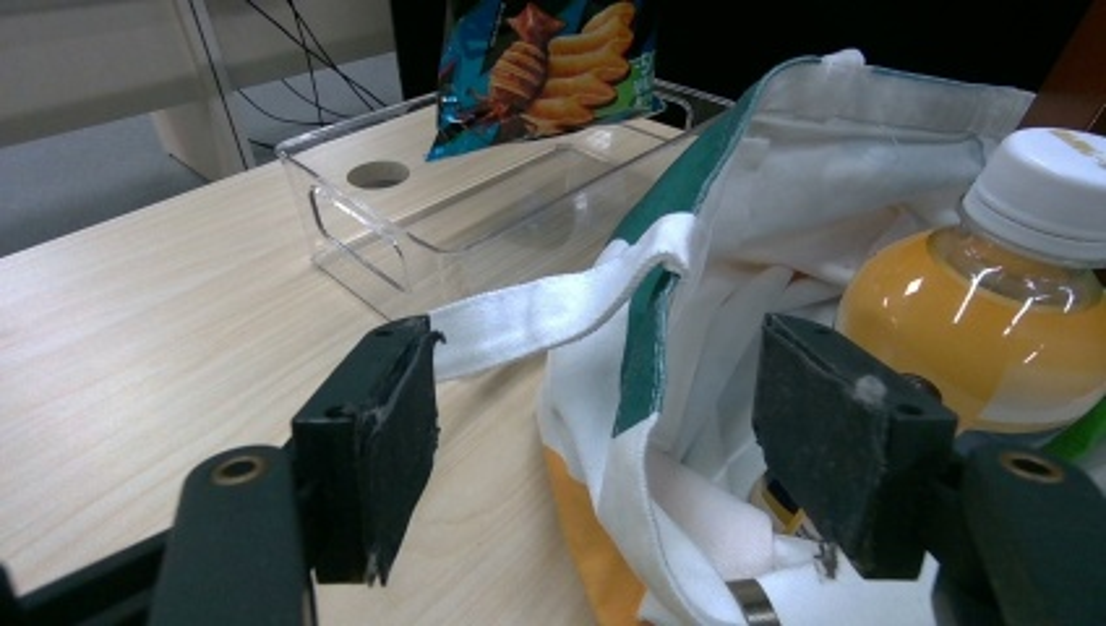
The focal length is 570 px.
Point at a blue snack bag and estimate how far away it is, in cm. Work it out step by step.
Pixel: (546, 61)
Edges: (439, 80), (653, 80)
Apparent span = 653 − 439 = 214 px
Actual span ≈ 13.1 cm
Depth = focal length × actual span ÷ apparent span = 570 × 13.1 ÷ 214 = 34.9 cm
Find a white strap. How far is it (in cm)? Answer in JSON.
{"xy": [512, 322], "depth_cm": 15.3}
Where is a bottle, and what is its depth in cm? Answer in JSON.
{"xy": [974, 306], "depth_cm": 12.9}
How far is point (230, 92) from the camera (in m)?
1.438
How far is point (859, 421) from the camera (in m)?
0.073
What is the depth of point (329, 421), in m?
0.067
